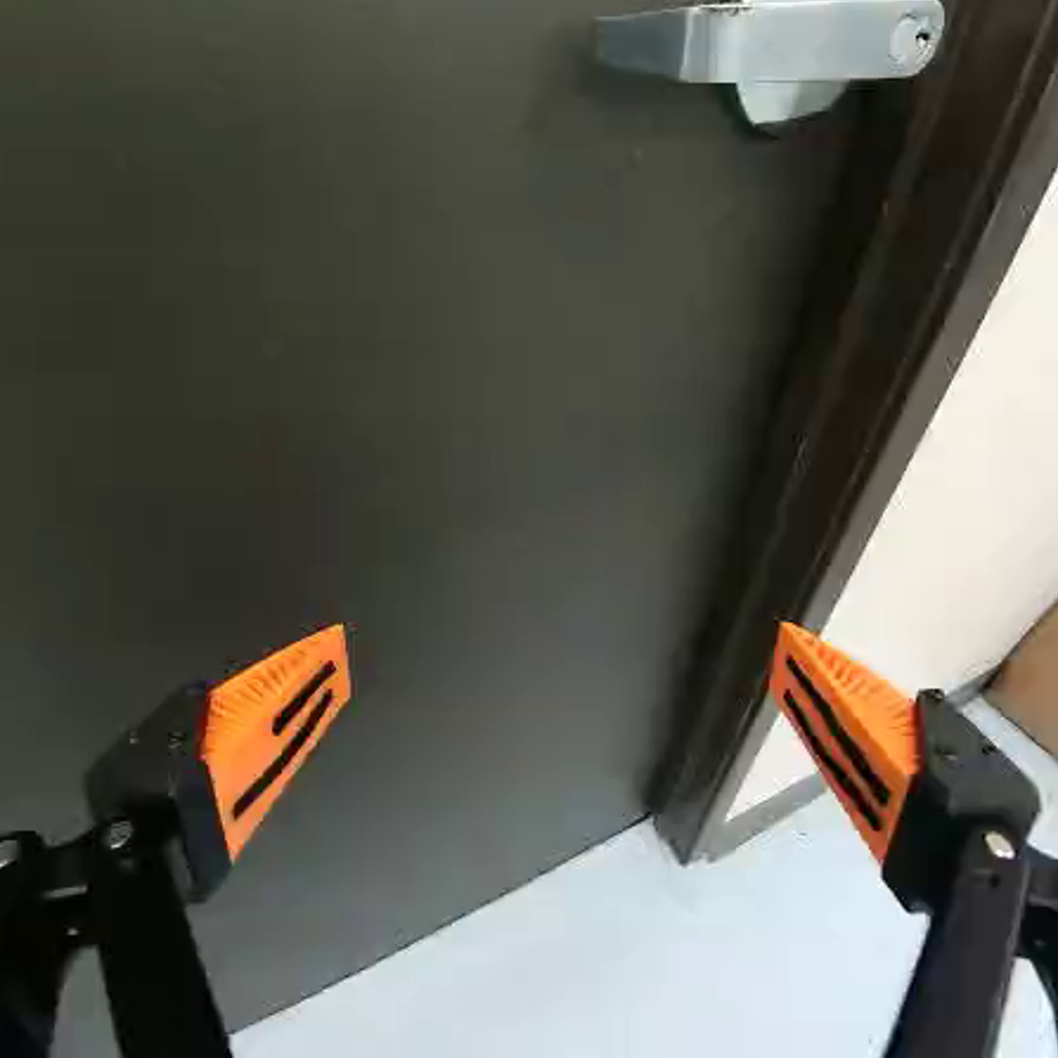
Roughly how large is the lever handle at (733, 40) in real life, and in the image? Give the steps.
Actual span ≈ 13.9 cm
Opposite edges: (597, 44), (940, 35)
Apparent span = sqrt((940 - 597)^2 + (44 - 35)^2) = 343 px
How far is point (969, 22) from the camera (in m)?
0.25
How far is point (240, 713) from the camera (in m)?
0.13
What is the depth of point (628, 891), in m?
0.81
